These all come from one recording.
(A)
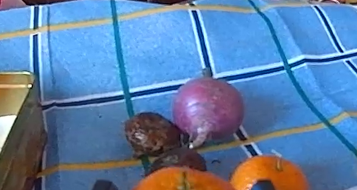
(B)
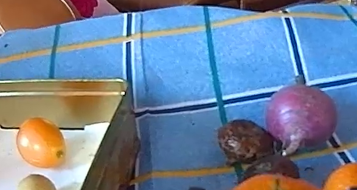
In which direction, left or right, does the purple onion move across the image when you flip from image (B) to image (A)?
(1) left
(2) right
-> 1
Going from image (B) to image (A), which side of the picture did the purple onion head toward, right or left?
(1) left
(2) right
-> 1
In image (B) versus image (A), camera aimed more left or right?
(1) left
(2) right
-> 1
